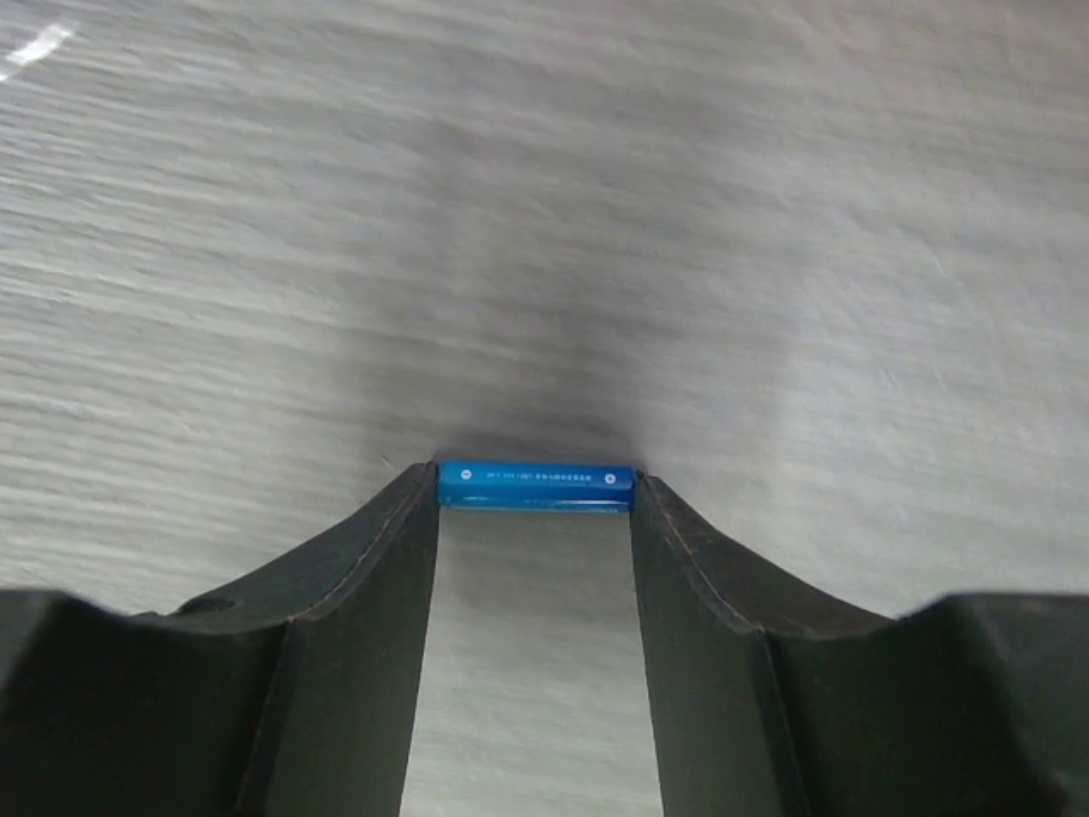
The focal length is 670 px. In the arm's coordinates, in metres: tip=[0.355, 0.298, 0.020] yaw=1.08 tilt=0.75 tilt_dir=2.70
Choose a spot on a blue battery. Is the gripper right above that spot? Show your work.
Blue battery: at (485, 485)
Spot straight below the gripper: (534, 488)
Offset right in the image ≈ -0.010 m
Offset up in the image ≈ 0.002 m
Image right, in the arm's axes = (cos(yaw), sin(yaw)) = (cos(1.08), sin(1.08)) = (0.471, 0.882)
Image up, in the arm's axes = (-sin(yaw), cos(yaw)) = (-0.882, 0.471)
Move = offset right · image right + offset up · image up = -0.010 · (0.471, 0.882) + 0.002 · (-0.882, 0.471) = (-0.006, -0.008) m
New position = tip + move = (0.355, 0.298) + (-0.006, -0.008) = (0.349, 0.290) m
Distance to move = √((-0.006)² + (-0.008)²) = 0.010 m
Lined up (within 0.02 m)? 0.010 < 0.02, so yes
